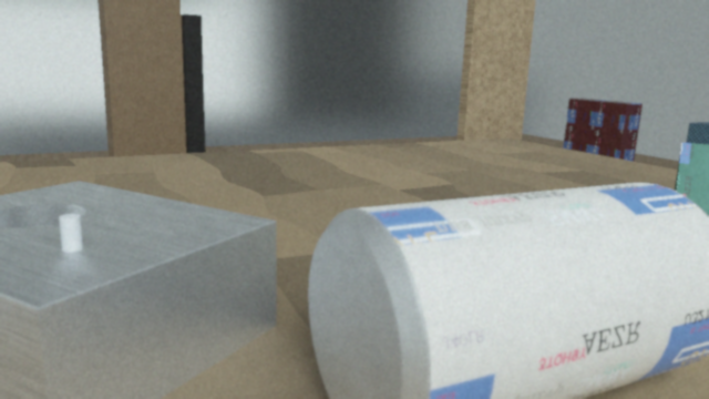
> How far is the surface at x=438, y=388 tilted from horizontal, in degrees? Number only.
89
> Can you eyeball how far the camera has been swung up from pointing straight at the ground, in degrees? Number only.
76
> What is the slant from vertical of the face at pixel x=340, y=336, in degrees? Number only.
0
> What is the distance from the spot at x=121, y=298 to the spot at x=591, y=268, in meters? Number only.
0.13
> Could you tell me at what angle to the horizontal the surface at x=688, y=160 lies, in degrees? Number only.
63
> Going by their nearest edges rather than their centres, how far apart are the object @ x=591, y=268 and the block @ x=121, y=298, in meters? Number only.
0.03
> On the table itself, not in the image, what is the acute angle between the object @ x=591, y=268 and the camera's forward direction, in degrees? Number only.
64
